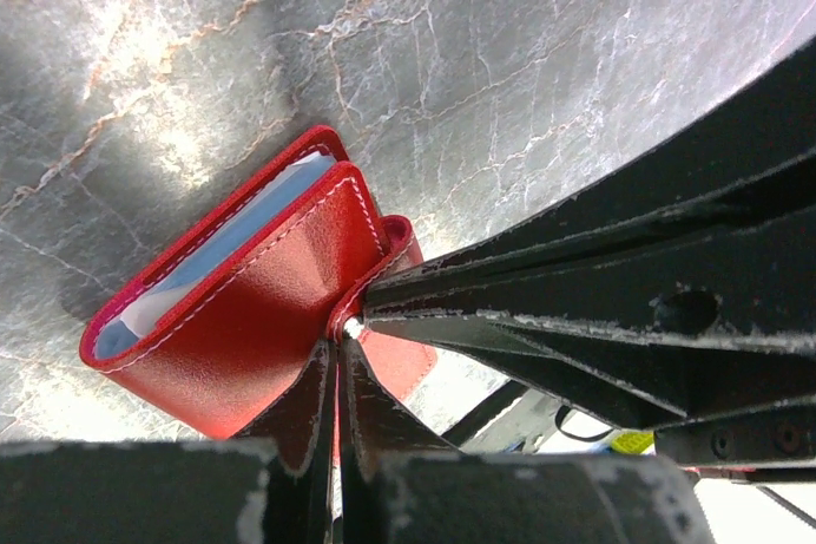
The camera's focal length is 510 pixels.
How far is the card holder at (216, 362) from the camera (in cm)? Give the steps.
Real size ~ 7.2 cm
Edges: (139, 394), (369, 196)
Size in pixels = sqrt((369 - 139)**2 + (394 - 196)**2) = 303 px
Depth = focal length * real size / size in pixels = 510 * 7.2 / 303 = 12.1 cm
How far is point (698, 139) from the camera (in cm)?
9.0
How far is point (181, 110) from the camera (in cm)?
10.3
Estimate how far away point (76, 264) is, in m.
0.11
